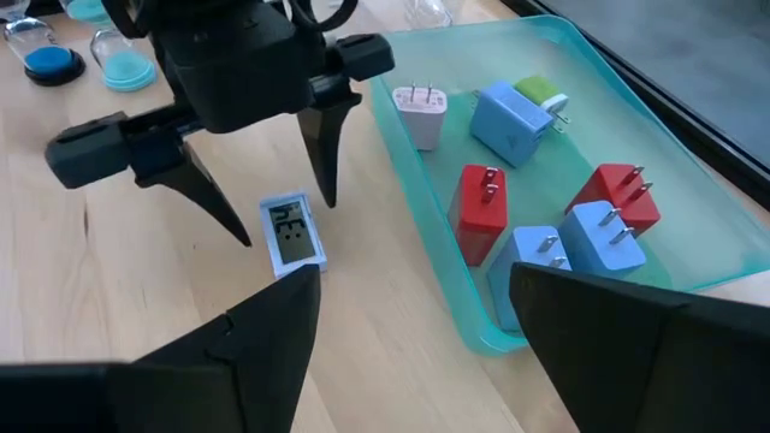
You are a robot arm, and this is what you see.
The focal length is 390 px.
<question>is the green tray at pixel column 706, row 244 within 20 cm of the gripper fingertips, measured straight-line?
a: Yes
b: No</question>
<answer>b</answer>
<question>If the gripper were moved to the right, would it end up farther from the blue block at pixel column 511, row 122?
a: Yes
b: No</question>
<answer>b</answer>
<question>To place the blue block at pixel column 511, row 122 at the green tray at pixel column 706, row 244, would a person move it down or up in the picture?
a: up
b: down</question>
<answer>b</answer>
